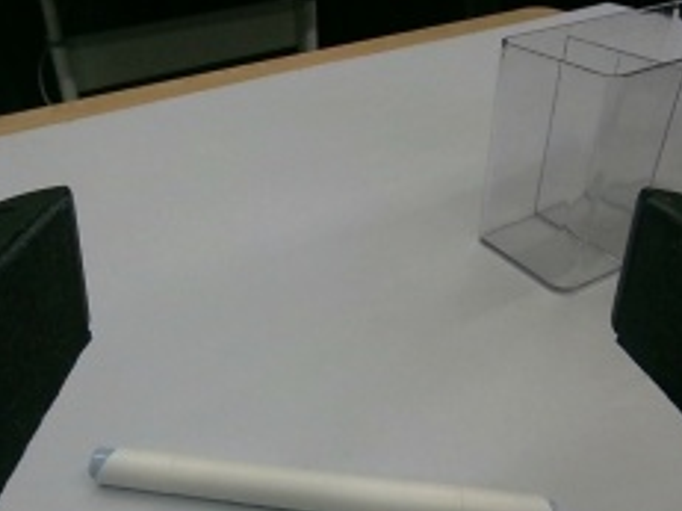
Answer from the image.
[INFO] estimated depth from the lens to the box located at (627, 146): 26.4 centimeters
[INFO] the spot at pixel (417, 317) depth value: 29.0 centimeters
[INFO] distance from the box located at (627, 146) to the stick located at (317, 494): 18.2 centimeters
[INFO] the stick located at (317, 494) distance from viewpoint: 20.4 centimeters
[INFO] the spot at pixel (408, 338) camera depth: 27.9 centimeters
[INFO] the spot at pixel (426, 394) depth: 25.2 centimeters
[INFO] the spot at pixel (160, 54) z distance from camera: 176.8 centimeters
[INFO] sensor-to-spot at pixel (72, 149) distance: 44.2 centimeters
